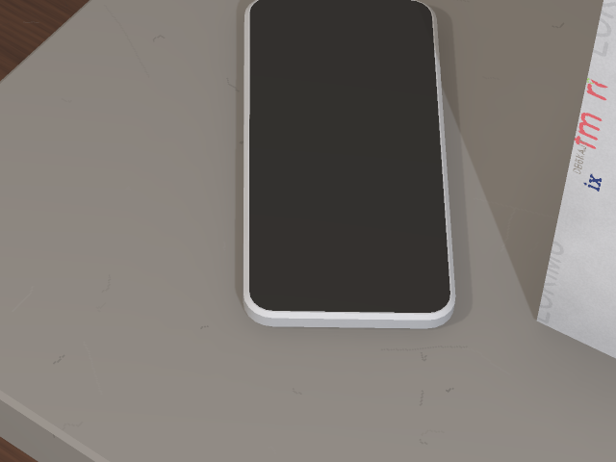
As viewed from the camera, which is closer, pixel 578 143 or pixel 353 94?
pixel 578 143

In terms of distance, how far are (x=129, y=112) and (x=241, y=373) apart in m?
0.12

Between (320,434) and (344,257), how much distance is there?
7.0cm

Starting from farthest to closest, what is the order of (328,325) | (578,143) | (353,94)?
(353,94), (328,325), (578,143)

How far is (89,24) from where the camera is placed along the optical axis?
2.873 feet

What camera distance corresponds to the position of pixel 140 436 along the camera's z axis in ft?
2.50

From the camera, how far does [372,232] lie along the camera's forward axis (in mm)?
808

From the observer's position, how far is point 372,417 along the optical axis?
770 mm

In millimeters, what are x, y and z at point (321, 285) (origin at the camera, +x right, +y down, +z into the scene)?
(5, 19, 793)

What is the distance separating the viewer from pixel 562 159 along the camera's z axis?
844 millimetres

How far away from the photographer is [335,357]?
0.78 meters

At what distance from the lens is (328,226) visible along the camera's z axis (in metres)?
0.81

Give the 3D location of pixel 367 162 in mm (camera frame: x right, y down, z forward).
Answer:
(22, -25, 828)

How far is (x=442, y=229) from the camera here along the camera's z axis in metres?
0.81

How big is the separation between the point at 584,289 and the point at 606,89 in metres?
0.10

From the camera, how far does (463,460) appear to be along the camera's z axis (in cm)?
76.1

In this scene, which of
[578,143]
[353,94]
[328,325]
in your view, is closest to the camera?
[578,143]

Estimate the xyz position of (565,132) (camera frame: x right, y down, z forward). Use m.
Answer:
(0.097, -0.037, 0.852)

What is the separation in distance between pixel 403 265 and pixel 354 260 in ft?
0.06

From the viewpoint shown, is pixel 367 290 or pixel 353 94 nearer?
pixel 367 290

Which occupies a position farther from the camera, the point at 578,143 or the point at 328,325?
the point at 328,325

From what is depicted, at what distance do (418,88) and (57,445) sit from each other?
19.7 cm

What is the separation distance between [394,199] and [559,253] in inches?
3.13
